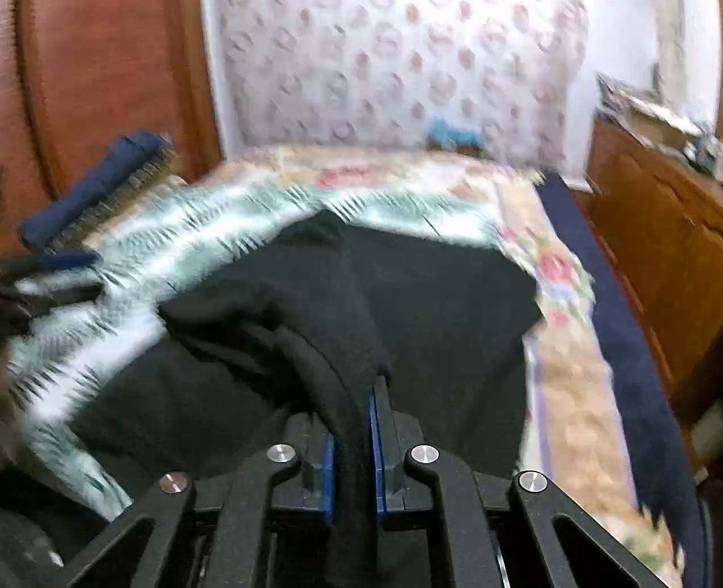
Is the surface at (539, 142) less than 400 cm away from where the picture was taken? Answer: Yes
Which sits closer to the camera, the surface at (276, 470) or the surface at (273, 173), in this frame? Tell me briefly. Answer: Should be the surface at (276, 470).
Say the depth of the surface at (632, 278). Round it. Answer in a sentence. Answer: It's roughly 135 cm from the lens.
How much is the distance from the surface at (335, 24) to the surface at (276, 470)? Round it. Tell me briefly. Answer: Around 244 cm, point to point.
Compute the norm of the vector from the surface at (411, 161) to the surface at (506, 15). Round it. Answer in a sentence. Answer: My estimate is 124 cm.
